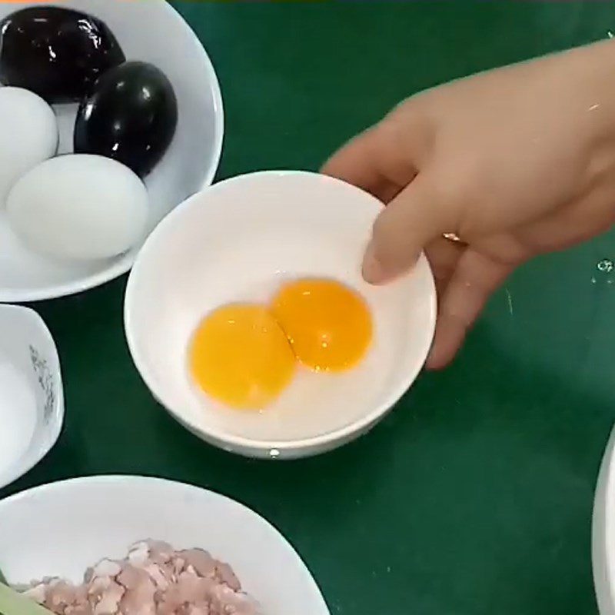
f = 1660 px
Prompt: Depth to the bowl of egg yolk at 274,316, please. Round it.
Response: about 66 centimetres

Prompt: Depth to the black century egg at 127,117, please. Round it.
Response: about 68 centimetres

Prompt: If you stretched a string from the bowl of egg yolk at 274,316 straight to the black century egg at 127,117, how long would it be? Round it.
Response: about 10 centimetres

Prompt: the bowl of egg yolk at 274,316, width
Round it.
Response: about 11 centimetres

Prompt: Would you mind estimating how wide the black century egg at 127,117 is? Round it.
Response: about 4 centimetres

